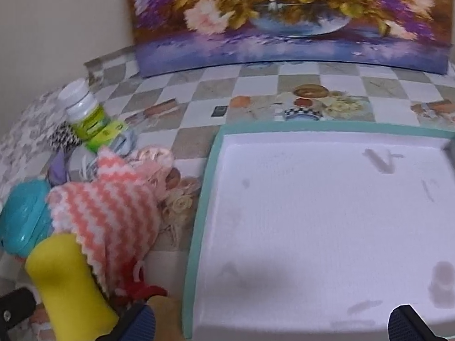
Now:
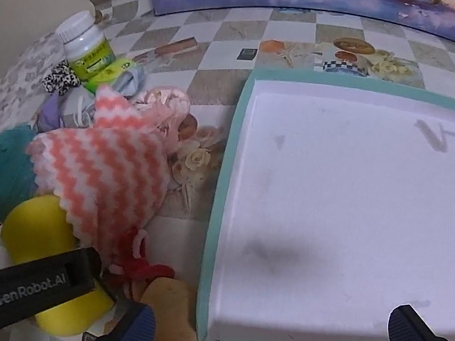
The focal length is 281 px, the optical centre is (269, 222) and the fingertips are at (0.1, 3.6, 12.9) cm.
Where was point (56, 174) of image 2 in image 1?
[72, 218]
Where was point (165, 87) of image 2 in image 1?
[153, 146]
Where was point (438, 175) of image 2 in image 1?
[386, 193]
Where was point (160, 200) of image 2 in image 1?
[154, 238]
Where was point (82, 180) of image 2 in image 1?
[92, 222]
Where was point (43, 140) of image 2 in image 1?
[59, 192]
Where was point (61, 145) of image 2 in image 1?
[74, 196]
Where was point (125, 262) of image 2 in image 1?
[127, 285]
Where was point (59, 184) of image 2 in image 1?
[74, 225]
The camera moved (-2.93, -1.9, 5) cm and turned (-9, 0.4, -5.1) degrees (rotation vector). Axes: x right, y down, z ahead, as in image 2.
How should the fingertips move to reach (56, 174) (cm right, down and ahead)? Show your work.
In image 1: (72, 218)
Lens distortion: too large to triangulate
Estimated depth ≈ 14.3 cm
Right of the camera ≈ -13.9 cm
Down from the camera ≈ -3.1 cm
From the fingertips = (right, down, depth) - fingertips = (-13.9, -3.1, 14.3) - (0.1, 3.6, 12.9) = (-14.0, -6.7, 1.4) cm
If I closed now, would that point be between the fingertips? no
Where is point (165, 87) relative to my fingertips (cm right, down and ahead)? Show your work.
In image 1: (153, 146)
Lens distortion: too large to triangulate
Estimated depth ≈ 24.1 cm
Right of the camera ≈ -10.2 cm
Down from the camera ≈ -13.4 cm
From the fingertips = (right, down, depth) - fingertips = (-10.2, -13.4, 24.1) - (0.1, 3.6, 12.9) = (-10.3, -17.0, 11.2) cm
If I closed now, would that point be between the fingertips? no
